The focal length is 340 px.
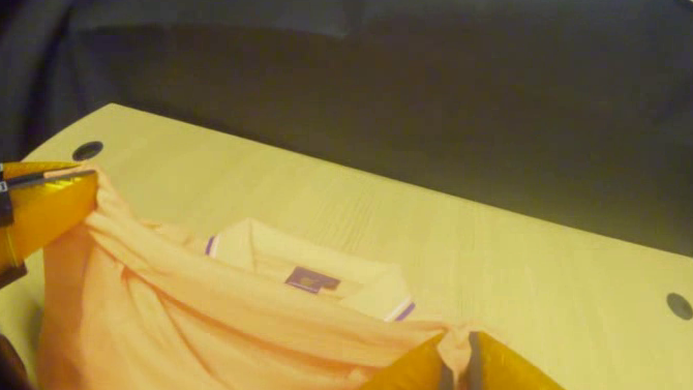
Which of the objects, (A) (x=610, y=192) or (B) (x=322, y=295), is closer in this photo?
(B) (x=322, y=295)

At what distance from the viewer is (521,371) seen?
9.1cm

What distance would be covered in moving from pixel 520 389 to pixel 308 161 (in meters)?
0.357

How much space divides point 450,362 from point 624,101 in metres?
0.323

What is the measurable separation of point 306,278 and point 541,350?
0.638ft

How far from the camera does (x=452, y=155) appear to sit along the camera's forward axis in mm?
345

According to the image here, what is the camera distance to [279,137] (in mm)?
408

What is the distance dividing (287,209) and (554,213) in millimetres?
311

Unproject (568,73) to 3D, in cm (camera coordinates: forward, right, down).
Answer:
(24.3, 20.0, -13.7)

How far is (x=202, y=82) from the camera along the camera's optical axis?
0.398m

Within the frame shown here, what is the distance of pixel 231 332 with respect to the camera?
0.643 feet

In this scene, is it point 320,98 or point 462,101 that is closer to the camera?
point 462,101

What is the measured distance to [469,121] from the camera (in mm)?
314

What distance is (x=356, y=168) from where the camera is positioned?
0.399m

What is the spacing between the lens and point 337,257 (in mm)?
267

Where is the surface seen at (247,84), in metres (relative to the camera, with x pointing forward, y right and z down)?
(0.378, -0.132, -0.149)

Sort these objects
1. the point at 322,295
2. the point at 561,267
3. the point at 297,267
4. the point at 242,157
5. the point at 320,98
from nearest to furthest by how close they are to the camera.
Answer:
1. the point at 322,295
2. the point at 297,267
3. the point at 561,267
4. the point at 320,98
5. the point at 242,157

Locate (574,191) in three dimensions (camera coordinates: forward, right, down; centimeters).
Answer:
(31.6, 26.0, -0.5)

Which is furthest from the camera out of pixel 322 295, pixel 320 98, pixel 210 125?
pixel 210 125

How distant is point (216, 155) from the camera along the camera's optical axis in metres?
0.390

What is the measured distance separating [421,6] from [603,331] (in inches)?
15.32

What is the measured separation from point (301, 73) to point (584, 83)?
29.8 centimetres
